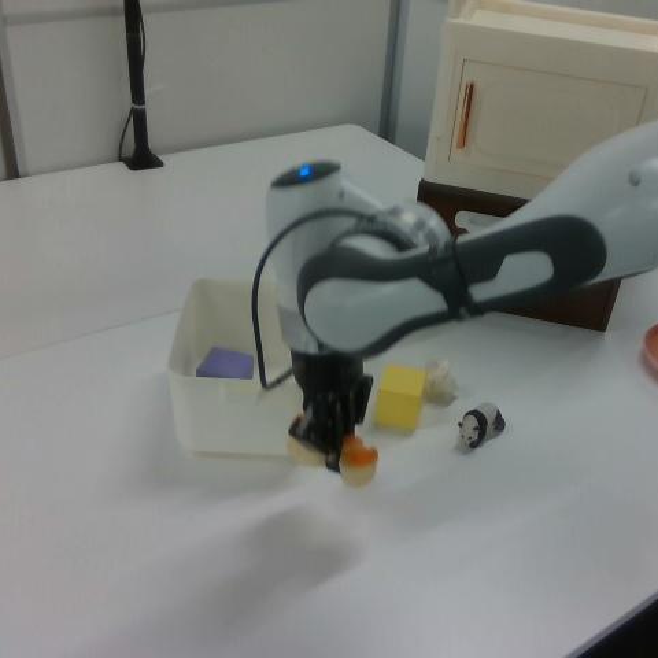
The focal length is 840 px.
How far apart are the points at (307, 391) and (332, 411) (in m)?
0.041
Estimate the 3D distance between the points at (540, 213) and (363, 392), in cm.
38.9
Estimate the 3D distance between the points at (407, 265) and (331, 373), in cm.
23.2
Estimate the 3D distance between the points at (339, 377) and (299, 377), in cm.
4.4
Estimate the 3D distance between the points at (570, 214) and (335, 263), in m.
0.189
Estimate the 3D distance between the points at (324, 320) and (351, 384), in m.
0.196
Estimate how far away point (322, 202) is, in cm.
74.9
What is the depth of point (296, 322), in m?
0.814
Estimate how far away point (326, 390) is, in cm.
85.7
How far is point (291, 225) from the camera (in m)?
0.758
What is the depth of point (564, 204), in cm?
60.7
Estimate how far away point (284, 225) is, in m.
0.761
